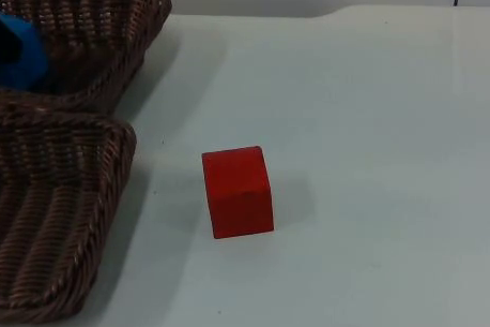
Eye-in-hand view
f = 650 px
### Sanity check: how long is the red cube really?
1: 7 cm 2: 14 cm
1

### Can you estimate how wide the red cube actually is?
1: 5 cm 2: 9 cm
1

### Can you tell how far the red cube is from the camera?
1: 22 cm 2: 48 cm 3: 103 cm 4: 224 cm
2

